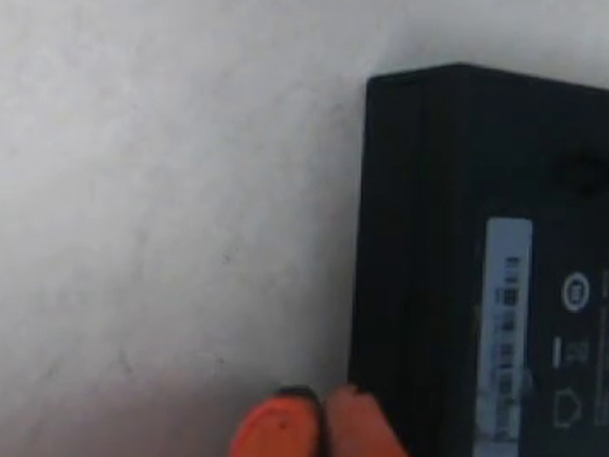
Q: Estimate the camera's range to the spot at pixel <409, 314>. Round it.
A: 12 cm from the camera.
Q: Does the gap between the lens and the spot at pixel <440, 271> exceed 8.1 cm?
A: yes
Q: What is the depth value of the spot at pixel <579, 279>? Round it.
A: Estimated at 13 cm.
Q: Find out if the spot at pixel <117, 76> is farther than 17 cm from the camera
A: no
